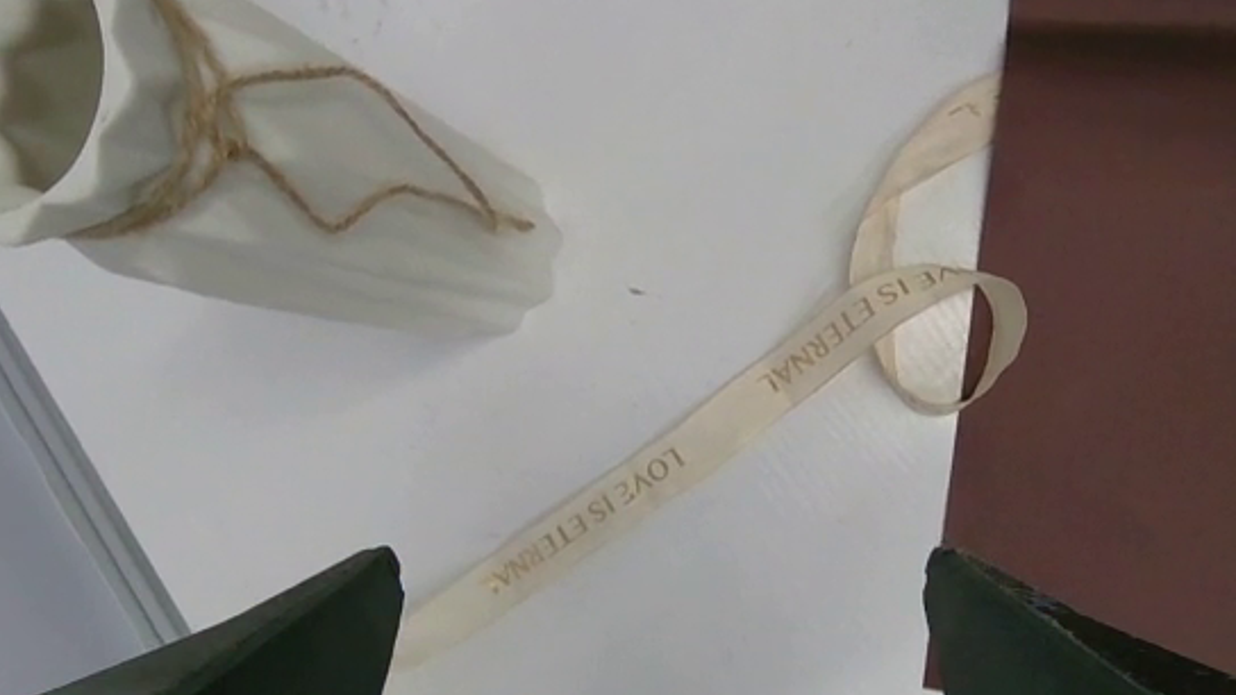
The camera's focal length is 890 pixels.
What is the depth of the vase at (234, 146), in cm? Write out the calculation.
True span ≈ 7.2 cm
Opposite edges: (198, 291), (268, 14)
Span in pixels = √((268 − 198)² + (291 − 14)²) = 286 px
Depth = focal length × true span ÷ span in pixels = 890 × 7.2 ÷ 286 = 22.4 cm
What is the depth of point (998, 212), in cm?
35.8
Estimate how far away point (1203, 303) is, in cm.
34.4
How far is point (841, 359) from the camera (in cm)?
37.6
